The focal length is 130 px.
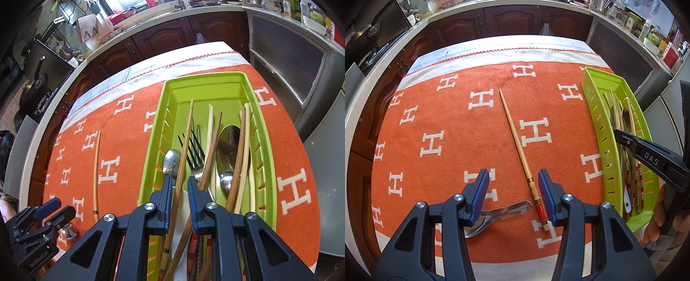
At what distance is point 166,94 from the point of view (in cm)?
17.6

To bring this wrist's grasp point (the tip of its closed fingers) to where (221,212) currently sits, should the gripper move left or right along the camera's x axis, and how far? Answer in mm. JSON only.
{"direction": "right", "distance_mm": 26}

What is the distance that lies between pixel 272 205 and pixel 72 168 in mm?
361

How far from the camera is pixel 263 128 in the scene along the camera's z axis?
0.105m

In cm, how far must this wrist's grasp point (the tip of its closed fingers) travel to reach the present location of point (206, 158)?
4.0

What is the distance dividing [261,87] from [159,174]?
219mm

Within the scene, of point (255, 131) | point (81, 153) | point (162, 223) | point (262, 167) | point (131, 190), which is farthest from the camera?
point (81, 153)

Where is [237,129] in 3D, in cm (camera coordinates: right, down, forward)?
(6.5, -2.0, 13.5)

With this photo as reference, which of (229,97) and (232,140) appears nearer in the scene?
(232,140)

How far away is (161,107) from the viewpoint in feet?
0.522

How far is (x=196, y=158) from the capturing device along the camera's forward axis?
15.1 centimetres

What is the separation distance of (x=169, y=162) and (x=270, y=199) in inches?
4.47

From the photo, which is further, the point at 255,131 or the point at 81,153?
the point at 81,153

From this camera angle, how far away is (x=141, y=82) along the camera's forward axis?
0.290 metres

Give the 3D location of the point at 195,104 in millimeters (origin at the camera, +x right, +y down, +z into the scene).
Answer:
(28, -69, 200)

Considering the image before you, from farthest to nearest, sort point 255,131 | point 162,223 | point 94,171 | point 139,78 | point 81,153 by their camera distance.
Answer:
point 139,78 → point 81,153 → point 94,171 → point 255,131 → point 162,223

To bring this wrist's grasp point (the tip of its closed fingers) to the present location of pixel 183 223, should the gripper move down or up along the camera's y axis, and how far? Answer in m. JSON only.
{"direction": "down", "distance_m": 0.037}

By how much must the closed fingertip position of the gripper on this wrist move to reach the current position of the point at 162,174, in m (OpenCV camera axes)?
(-0.019, -0.007, 0.015)

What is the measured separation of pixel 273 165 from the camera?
3.47 inches

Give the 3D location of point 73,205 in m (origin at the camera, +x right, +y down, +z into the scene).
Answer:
(-0.216, 0.116, 0.192)

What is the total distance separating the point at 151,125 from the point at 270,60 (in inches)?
28.71

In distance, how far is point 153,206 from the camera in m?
0.079

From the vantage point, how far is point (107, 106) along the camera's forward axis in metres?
0.291

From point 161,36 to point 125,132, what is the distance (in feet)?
2.474

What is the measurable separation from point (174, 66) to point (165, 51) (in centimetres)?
59.7

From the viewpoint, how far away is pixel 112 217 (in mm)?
66
